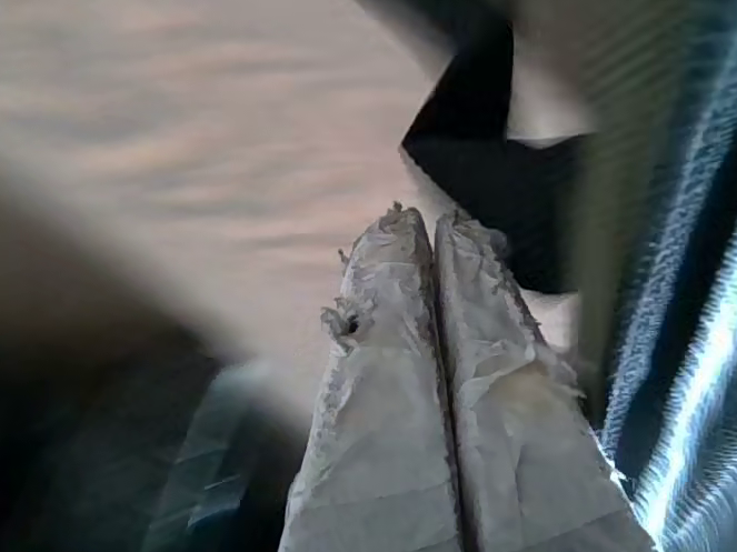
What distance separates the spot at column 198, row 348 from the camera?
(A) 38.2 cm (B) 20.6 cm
A

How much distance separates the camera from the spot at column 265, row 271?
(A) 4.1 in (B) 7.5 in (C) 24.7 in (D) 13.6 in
D

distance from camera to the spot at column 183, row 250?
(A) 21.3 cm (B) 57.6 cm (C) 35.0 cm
C

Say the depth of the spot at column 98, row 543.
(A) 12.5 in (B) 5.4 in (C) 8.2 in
A

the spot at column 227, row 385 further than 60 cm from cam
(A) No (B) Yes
A

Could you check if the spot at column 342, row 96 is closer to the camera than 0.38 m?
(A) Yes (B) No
A

